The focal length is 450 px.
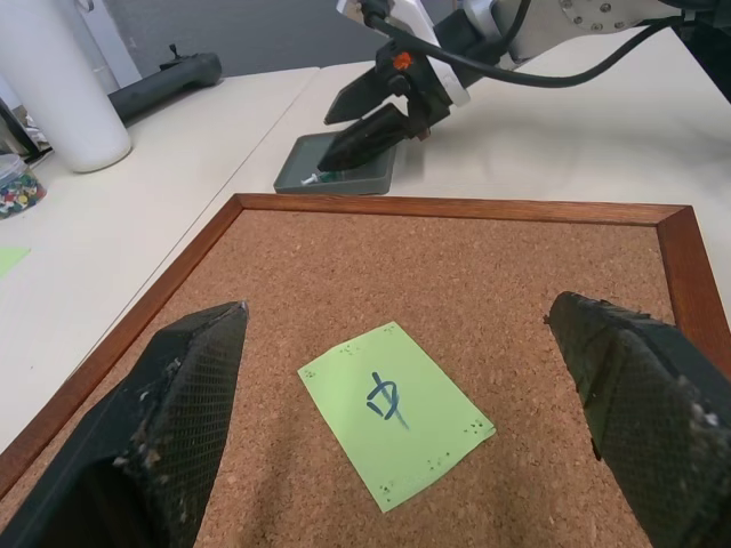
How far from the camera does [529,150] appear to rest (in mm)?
336

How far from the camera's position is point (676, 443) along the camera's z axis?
62 mm

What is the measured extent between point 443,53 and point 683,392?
234 mm

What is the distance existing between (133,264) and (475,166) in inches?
10.15

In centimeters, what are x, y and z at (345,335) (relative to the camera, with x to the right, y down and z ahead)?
(-1.0, 2.9, 22.0)

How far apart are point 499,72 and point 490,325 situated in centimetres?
14.7

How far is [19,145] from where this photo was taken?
0.542 meters

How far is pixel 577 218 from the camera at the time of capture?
248 millimetres

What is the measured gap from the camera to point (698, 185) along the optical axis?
0.267 meters

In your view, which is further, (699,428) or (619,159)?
(619,159)

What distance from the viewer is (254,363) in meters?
0.217

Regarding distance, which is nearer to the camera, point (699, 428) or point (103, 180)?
point (699, 428)

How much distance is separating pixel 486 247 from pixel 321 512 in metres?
0.157

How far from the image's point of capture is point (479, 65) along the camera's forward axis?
0.820 ft

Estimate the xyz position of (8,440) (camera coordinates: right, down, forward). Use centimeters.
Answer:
(-17.4, 8.0, 21.6)

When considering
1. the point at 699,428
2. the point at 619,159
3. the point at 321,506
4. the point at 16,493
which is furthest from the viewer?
the point at 619,159

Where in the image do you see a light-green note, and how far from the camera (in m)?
(394, 411), 0.184 m

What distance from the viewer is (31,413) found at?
0.745 feet
